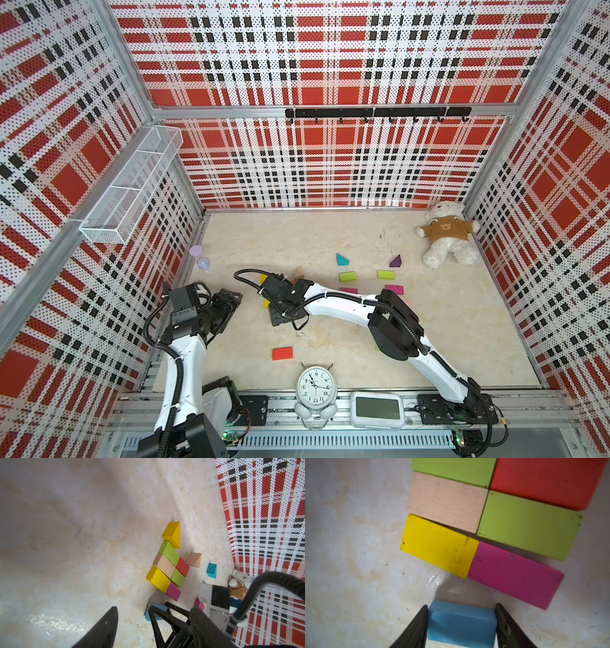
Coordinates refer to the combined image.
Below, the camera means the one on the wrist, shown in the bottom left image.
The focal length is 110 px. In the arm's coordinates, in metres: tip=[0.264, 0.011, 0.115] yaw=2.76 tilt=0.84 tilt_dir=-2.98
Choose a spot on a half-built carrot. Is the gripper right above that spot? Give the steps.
Half-built carrot: pixel (168, 563)
Going straight down, the gripper lands at: (109, 581)
Offset right in the picture ≈ 0.128 m
Offset up in the picture ≈ 0.014 m
Picture right, in the arm's axes = (cos(yaw), sin(yaw)) = (cos(2.76), sin(2.76)) = (-0.928, 0.372)
Picture up, in the arm's axes = (-sin(yaw), cos(yaw)) = (-0.372, -0.928)
Move = offset right · picture right + offset up · picture up = 0.128 · (-0.928, 0.372) + 0.014 · (-0.372, -0.928) = (-0.124, 0.035) m
New position = tip + move = (0.264, 0.011) + (-0.124, 0.035) = (0.140, 0.046) m
Length of the move = √((-0.124)² + 0.035²) = 0.129 m
Lined up (within 0.02 m)? 0.129 ≥ 0.02, so no
